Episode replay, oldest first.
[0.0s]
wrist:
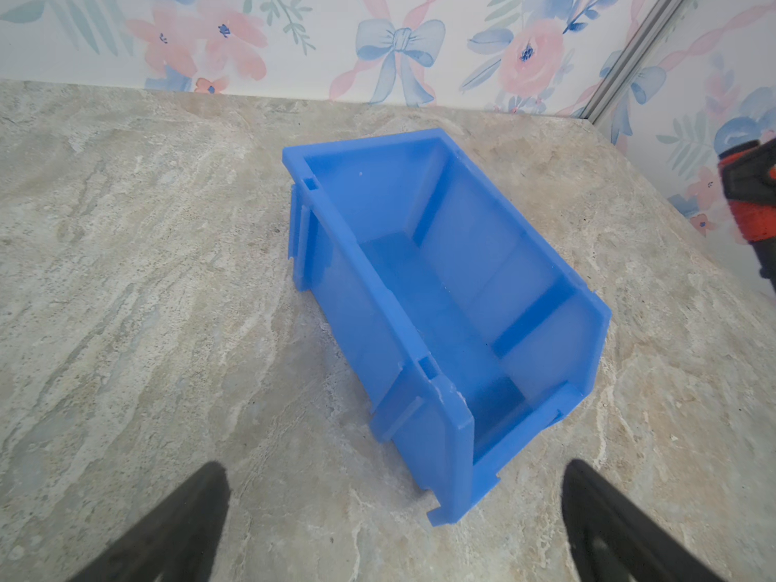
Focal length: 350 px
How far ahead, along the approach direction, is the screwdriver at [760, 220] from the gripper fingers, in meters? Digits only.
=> 0.094
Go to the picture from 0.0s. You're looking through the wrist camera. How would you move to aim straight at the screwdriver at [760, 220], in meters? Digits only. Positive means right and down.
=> [0.173, -0.038]
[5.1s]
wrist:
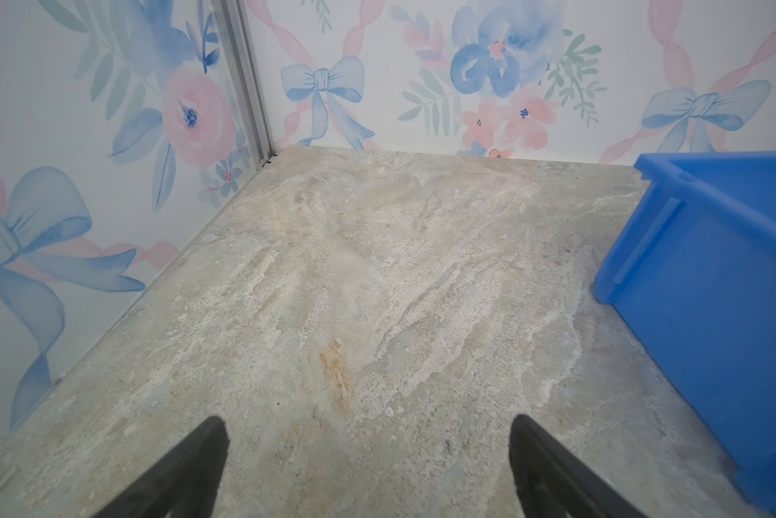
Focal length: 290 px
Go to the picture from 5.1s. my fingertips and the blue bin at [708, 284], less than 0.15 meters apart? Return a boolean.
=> false
